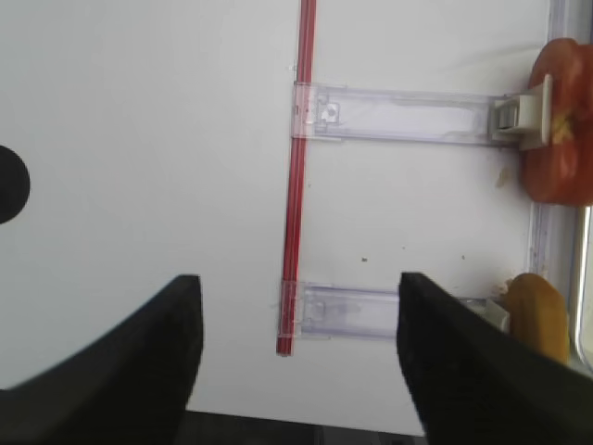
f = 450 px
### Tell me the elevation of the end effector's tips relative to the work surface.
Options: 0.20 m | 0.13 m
0.20 m

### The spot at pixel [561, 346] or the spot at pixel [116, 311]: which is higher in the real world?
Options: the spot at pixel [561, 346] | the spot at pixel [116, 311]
the spot at pixel [561, 346]

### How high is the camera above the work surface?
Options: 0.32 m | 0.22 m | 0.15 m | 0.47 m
0.32 m

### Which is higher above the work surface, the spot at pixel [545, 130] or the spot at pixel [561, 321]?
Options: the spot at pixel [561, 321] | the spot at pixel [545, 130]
the spot at pixel [561, 321]

